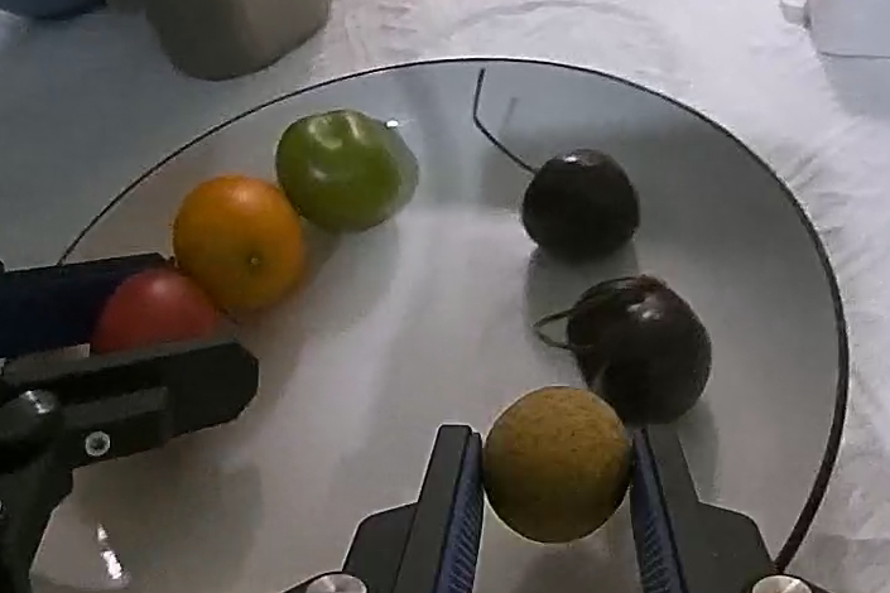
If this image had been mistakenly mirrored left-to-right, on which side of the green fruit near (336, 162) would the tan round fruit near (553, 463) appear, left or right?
Left.
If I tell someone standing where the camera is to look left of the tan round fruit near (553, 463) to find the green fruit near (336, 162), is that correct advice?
Yes.
